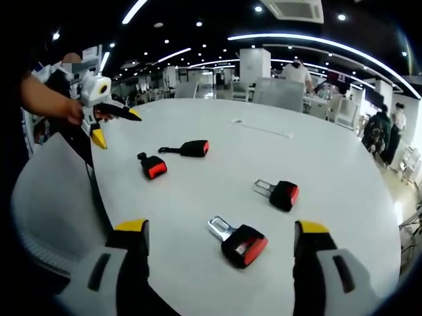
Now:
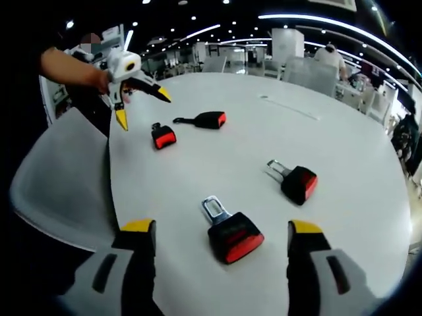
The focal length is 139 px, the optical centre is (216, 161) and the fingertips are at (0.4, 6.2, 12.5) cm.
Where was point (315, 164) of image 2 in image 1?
[294, 177]
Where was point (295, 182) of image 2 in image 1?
[281, 194]
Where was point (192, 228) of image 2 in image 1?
[203, 244]
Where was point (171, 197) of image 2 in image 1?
[175, 221]
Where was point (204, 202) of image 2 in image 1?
[209, 222]
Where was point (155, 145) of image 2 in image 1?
[146, 175]
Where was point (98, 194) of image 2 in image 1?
[93, 226]
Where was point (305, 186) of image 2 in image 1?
[290, 196]
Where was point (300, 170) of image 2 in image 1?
[283, 184]
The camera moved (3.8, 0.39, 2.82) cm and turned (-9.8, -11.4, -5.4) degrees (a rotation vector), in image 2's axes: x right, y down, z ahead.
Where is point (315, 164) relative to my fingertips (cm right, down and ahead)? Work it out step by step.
Match in image 1: (294, 177)
Lens distortion: too large to triangulate
Depth by eye ≈ 21.8 cm
Right of the camera ≈ 19.1 cm
Down from the camera ≈ 0.7 cm
From the fingertips = (right, down, depth) − fingertips = (19.1, 0.7, 21.8) − (0.4, 6.2, 12.5) = (18.7, -5.5, 9.3) cm
Would closing now pinch that exact spot? no
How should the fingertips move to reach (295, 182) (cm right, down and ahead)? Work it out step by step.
Match in image 1: (281, 194)
Lens distortion: too large to triangulate
Depth by eye ≈ 16.4 cm
Right of the camera ≈ 10.7 cm
Down from the camera ≈ 2.8 cm
From the fingertips = (right, down, depth) − fingertips = (10.7, 2.8, 16.4) − (0.4, 6.2, 12.5) = (10.3, -3.4, 3.9) cm
Would closing now pinch that exact spot? no
